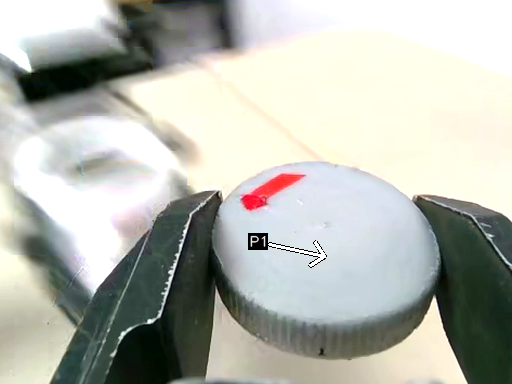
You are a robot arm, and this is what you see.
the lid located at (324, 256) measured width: 0.045 m
